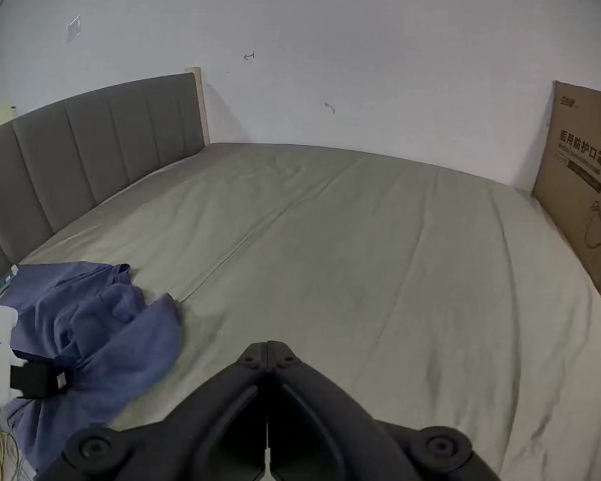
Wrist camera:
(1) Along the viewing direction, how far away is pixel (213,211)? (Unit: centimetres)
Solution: It's about 54 cm away.
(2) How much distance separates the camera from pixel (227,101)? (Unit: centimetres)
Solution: Roughly 98 cm from the viewpoint.
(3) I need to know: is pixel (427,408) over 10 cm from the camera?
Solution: yes
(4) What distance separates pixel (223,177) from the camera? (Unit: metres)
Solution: Roughly 0.71 m from the viewpoint.
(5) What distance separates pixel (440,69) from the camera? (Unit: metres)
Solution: About 0.68 m from the camera.
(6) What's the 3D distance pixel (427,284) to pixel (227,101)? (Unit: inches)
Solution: Straight line: 42 in.
